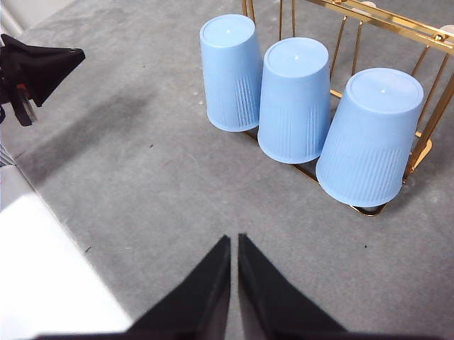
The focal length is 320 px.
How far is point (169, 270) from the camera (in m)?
0.35
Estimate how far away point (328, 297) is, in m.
0.31
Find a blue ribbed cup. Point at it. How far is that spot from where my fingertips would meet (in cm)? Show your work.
Where the fingertips would meet: at (235, 245), depth ≈ 12.3 cm
Blue ribbed cup: at (360, 169), depth ≈ 25.4 cm
Forward = object depth − fingertip depth = 25.4 − 12.3 = 13.1 cm
Right of the fingertips ≈ 10.0 cm
Down from the fingertips ≈ -2.9 cm
Total distance = √(forward² + right² + down²) = √(13.1² + 10.0² + (-2.9)²) = 16.7 cm
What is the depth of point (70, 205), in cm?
42.1
